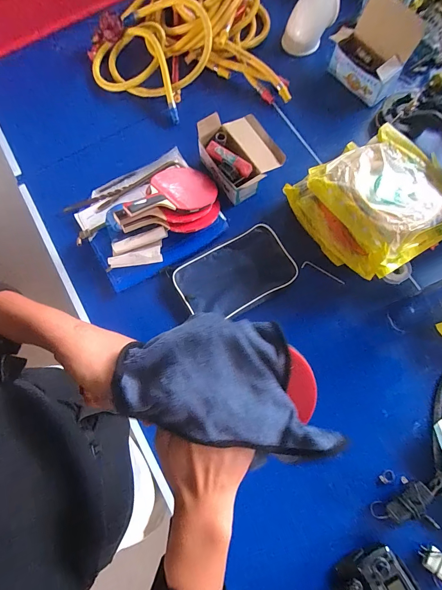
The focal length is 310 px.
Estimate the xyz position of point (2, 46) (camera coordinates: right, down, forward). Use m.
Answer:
(-0.661, -0.744, 0.944)

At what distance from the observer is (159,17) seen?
0.919 metres

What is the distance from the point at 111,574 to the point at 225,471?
1.091 m

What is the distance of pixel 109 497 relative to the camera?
43.1 centimetres

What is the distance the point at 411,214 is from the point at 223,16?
0.710 meters

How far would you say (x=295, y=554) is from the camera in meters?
0.617

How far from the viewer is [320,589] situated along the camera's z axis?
21.87 inches

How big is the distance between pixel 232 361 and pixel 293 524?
605 millimetres

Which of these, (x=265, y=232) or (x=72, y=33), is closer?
(x=265, y=232)

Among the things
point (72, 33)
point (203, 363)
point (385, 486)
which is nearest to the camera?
point (203, 363)

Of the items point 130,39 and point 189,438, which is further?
point 130,39

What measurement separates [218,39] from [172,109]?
21.0 centimetres

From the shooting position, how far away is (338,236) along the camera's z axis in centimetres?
73.0

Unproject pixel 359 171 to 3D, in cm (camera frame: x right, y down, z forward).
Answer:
(29.1, -25.6, 67.6)

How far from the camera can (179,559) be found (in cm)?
26.4

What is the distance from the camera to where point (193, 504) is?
0.281 meters

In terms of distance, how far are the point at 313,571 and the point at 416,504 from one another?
242 mm

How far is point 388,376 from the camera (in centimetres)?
69.7

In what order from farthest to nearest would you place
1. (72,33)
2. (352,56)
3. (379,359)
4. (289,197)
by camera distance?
(72,33)
(352,56)
(289,197)
(379,359)

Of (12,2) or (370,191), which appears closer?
(370,191)

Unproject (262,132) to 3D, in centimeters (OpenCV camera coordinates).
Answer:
(10.4, -41.0, 81.4)

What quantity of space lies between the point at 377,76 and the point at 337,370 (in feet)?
2.458

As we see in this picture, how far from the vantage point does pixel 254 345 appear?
0.283 metres
